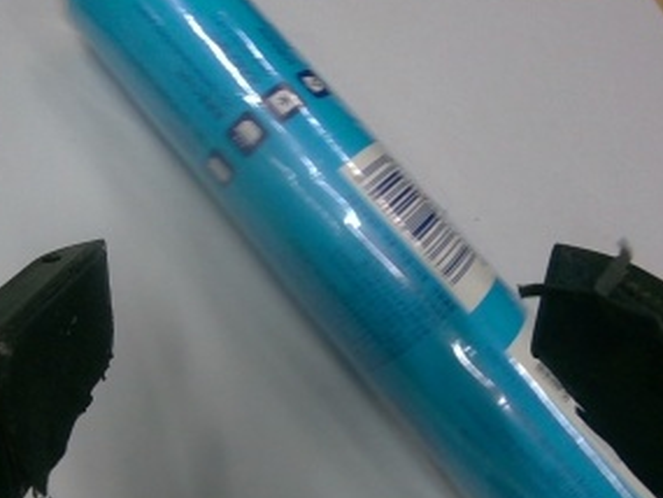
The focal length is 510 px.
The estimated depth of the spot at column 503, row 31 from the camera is 12.8 inches.
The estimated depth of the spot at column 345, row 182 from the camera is 6.2 inches.
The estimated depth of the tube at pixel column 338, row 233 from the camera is 6.2 inches.
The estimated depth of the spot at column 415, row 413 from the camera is 6.7 inches.
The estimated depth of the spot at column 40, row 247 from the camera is 6.6 inches.
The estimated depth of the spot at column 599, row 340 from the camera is 3.2 inches.
